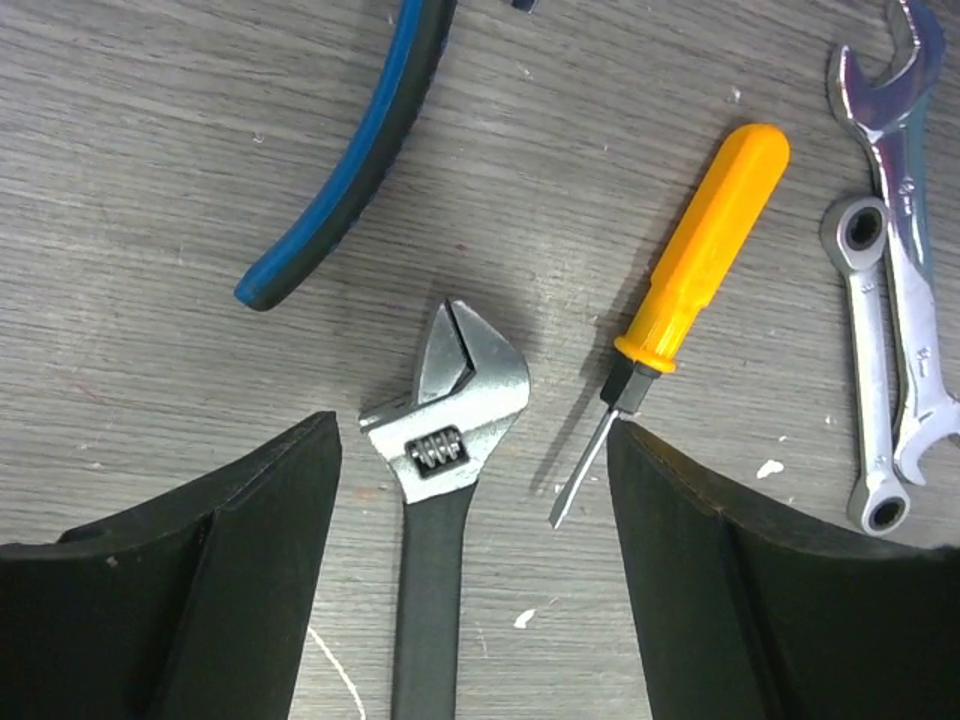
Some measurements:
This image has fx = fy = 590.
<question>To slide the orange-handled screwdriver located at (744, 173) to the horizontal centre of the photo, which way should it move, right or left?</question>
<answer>left</answer>
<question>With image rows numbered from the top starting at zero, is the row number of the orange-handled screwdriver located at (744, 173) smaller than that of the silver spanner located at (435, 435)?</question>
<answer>yes</answer>
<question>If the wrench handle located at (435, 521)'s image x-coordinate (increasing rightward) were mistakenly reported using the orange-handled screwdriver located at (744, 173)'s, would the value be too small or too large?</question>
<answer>too large</answer>
